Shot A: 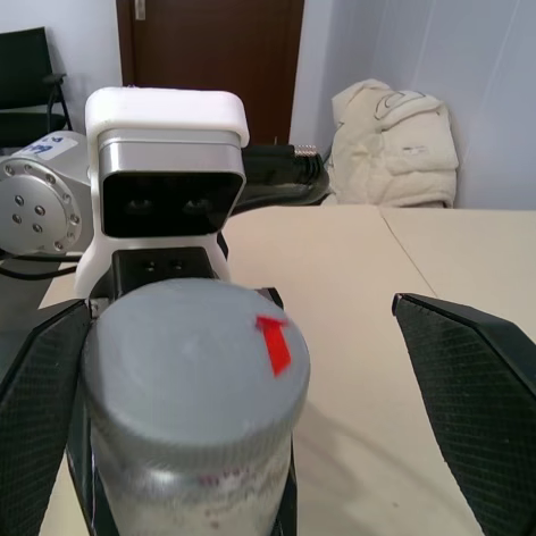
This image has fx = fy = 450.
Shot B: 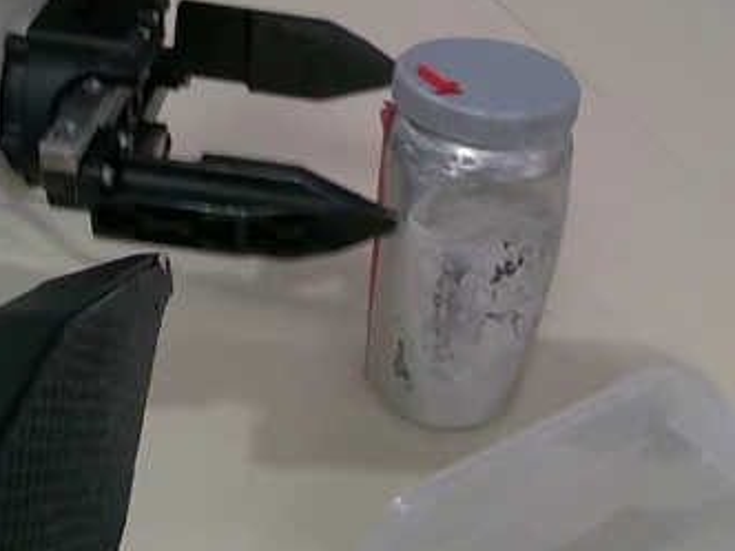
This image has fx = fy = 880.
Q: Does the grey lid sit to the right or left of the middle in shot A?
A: left
